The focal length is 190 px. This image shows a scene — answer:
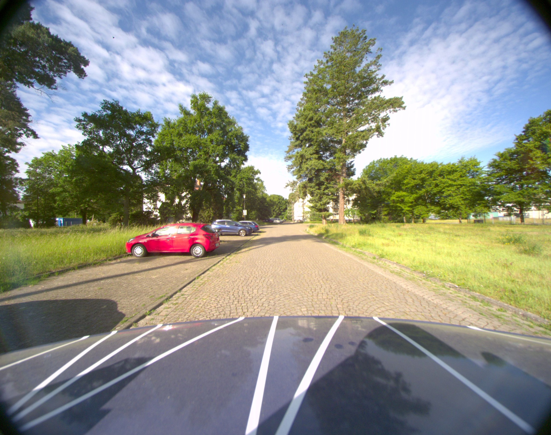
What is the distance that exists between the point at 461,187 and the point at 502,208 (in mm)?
5127

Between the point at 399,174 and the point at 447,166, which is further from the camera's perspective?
the point at 399,174

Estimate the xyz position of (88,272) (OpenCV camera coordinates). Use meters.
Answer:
(-6.29, 1.78, 6.49)

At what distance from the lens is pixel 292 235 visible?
18592 millimetres

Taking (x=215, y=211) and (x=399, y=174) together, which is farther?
(x=215, y=211)

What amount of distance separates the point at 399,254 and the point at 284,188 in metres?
29.3

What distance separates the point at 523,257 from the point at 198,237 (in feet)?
41.3

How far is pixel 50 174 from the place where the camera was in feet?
119

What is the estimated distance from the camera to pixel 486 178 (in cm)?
2296

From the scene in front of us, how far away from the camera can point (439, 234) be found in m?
15.6

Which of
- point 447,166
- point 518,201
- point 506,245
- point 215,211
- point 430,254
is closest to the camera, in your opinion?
point 430,254

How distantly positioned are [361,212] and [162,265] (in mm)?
27275

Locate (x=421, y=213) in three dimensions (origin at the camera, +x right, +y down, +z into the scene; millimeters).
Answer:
(24389, -1030, 32468)

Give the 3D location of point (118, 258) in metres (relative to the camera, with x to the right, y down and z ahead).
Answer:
(-6.71, 1.63, 8.20)

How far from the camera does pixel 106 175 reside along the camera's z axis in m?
24.6

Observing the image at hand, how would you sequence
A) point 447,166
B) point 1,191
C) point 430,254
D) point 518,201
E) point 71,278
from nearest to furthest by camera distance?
point 71,278 → point 430,254 → point 518,201 → point 447,166 → point 1,191

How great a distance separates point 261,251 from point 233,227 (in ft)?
29.9

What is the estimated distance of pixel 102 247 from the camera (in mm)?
8584

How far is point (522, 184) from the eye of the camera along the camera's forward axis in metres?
19.0

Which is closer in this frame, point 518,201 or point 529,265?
point 529,265

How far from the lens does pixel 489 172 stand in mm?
23126

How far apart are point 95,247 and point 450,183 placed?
1525 inches

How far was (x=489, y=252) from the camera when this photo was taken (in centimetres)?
817
